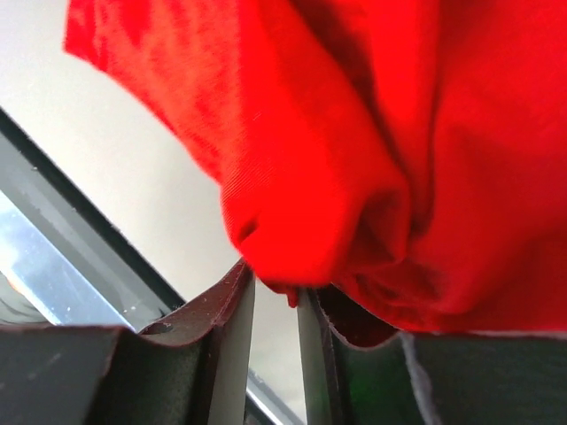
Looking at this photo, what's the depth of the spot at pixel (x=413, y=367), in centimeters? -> 3.2 centimeters
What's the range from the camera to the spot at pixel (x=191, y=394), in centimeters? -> 5.5 centimeters
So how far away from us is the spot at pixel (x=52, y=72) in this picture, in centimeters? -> 21.8 centimeters
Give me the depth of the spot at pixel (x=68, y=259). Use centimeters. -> 40.8 centimeters
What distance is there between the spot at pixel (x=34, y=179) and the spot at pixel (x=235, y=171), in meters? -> 0.335 meters
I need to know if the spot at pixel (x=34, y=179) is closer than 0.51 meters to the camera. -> yep
